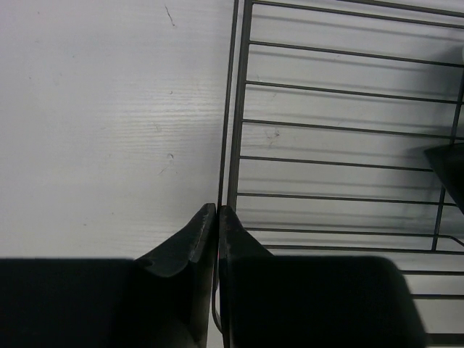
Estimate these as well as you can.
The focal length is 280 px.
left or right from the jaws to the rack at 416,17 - right
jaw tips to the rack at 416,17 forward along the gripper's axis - 18.6 centimeters
